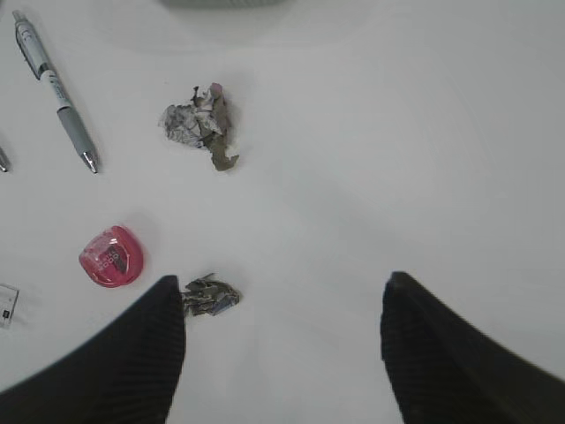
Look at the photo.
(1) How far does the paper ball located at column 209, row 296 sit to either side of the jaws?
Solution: left by 4.6cm
